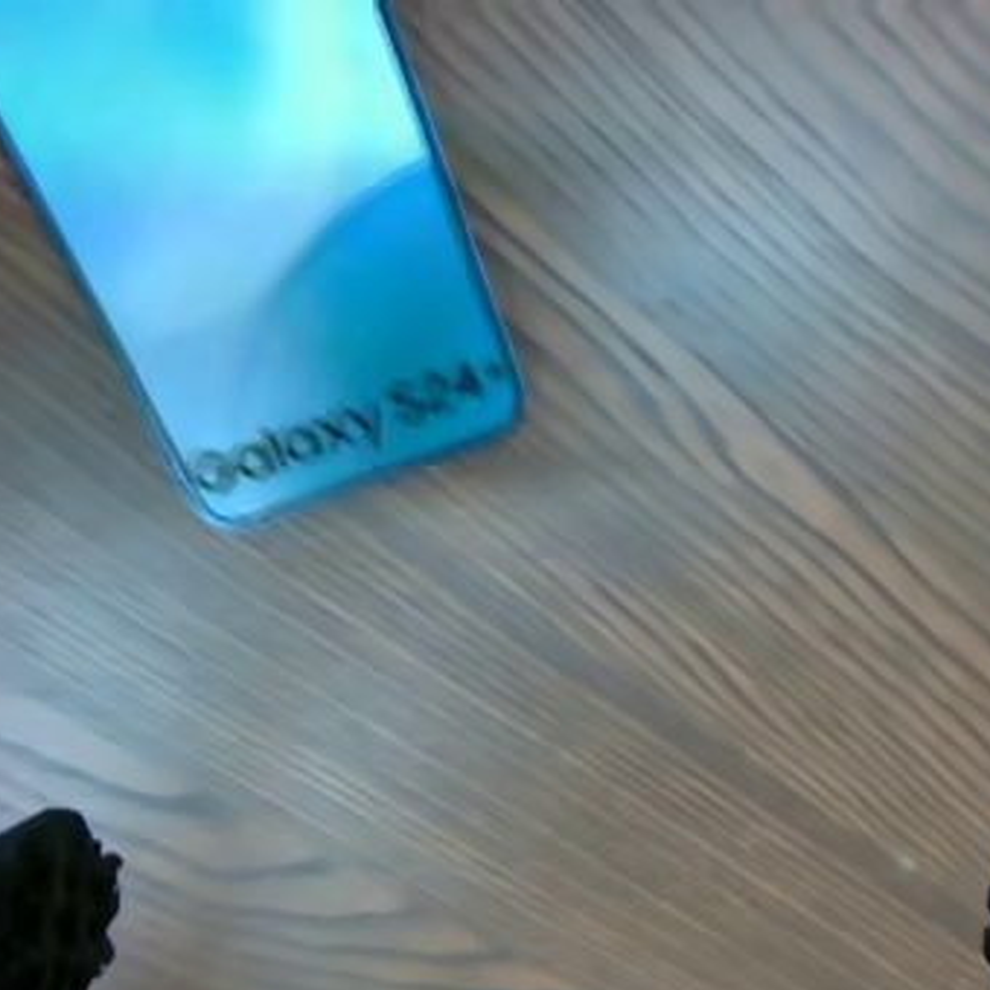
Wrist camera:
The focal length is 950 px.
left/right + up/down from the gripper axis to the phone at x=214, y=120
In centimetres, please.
6.4 left and 6.3 up
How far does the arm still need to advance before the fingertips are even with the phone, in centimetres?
11.8
